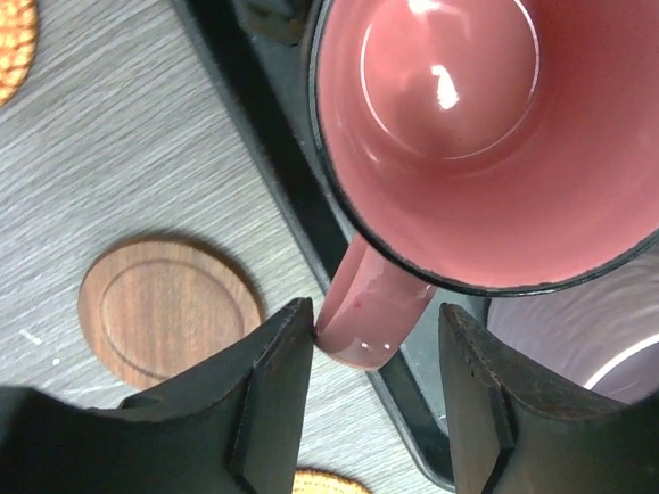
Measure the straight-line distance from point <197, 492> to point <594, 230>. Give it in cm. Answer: 8.6cm
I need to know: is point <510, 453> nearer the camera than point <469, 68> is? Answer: yep
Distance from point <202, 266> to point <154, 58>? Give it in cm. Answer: 9.1cm
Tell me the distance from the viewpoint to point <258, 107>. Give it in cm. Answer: 20.0cm
